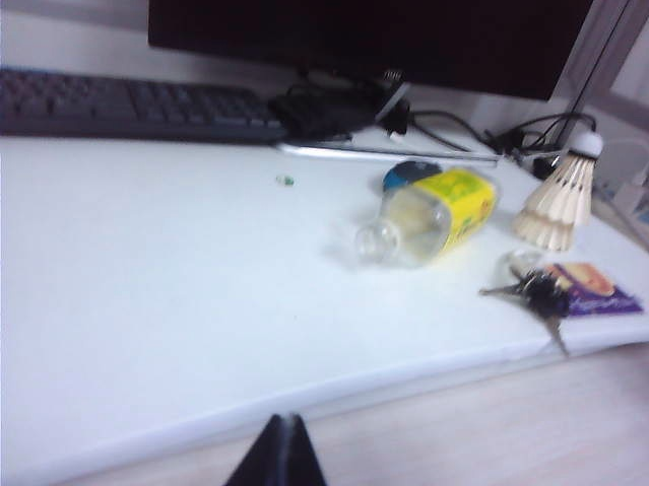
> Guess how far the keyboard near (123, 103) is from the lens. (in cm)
44.9 centimeters.
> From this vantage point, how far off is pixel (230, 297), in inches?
11.6 inches.
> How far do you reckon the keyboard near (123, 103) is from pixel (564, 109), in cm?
77.3 centimeters.
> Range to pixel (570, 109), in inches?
34.0 inches.
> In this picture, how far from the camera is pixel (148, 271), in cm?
29.9 centimeters.
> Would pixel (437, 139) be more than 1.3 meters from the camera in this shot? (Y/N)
N.
